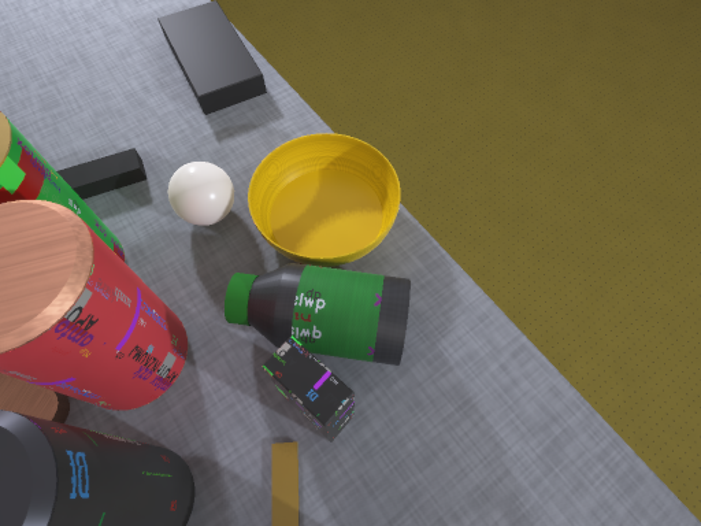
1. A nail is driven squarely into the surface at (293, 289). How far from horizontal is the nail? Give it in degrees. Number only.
89
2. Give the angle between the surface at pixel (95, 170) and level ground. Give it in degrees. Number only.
0
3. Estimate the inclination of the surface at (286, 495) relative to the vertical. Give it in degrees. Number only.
90
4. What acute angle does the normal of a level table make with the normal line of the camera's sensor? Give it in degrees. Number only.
27
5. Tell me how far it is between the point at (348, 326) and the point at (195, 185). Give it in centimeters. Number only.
13.6
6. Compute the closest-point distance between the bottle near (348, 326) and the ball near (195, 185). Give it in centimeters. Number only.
5.0
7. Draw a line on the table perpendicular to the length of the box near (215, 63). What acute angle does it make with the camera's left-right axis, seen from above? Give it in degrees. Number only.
28
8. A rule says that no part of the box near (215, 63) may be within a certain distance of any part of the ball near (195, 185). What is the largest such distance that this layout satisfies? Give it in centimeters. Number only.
7.3
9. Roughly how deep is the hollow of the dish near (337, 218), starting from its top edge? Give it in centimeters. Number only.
2.8
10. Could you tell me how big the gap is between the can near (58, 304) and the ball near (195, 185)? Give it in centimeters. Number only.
5.6
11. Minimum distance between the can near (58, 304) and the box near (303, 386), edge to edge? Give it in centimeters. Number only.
6.2
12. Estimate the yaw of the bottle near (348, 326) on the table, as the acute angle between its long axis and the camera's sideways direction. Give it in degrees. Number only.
9
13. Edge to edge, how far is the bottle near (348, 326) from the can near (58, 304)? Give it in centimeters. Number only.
2.9
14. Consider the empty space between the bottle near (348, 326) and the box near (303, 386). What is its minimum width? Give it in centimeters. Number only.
0.6
